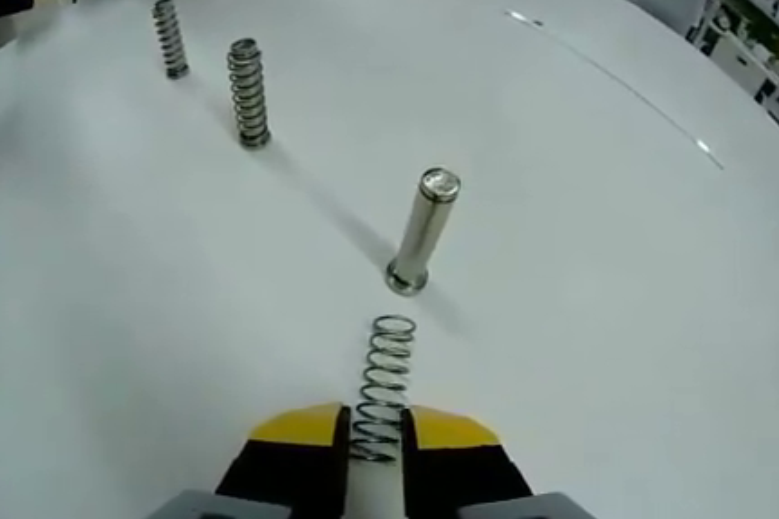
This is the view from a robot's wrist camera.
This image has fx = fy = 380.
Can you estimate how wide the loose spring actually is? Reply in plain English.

The width across the loose spring works out to 1.7 centimeters.

